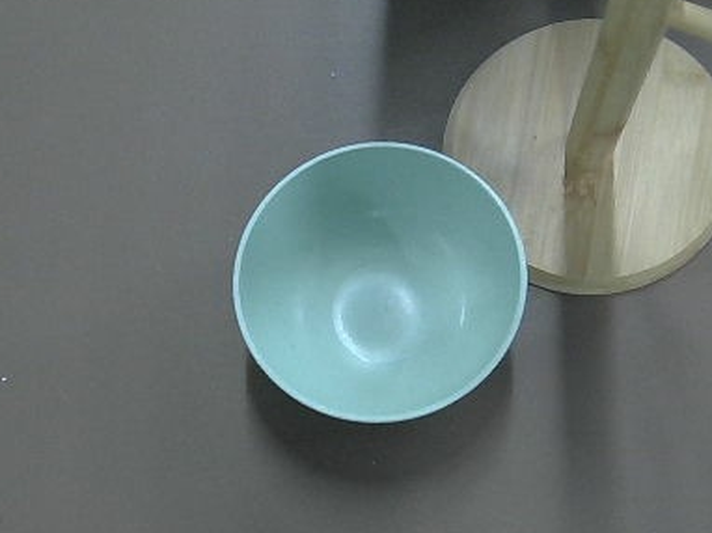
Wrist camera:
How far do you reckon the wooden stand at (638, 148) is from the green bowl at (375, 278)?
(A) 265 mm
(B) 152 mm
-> B
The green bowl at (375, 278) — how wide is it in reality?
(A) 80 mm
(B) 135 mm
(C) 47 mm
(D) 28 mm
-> B
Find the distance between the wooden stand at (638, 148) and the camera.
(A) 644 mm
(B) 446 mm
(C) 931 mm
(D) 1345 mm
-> B
